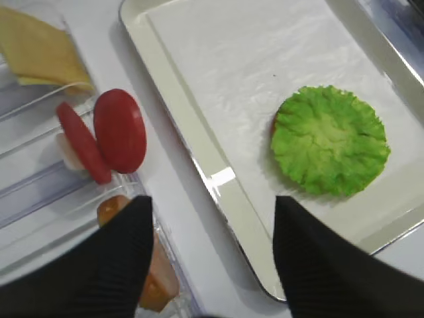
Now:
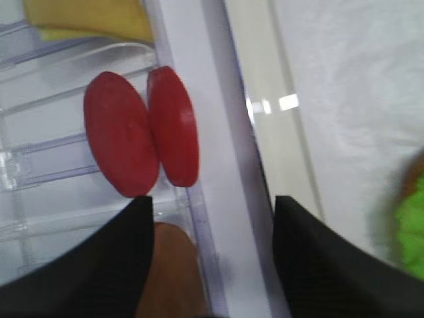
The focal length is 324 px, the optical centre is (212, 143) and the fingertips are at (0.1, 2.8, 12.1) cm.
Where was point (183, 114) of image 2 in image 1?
[134, 112]
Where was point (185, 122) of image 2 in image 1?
[135, 118]
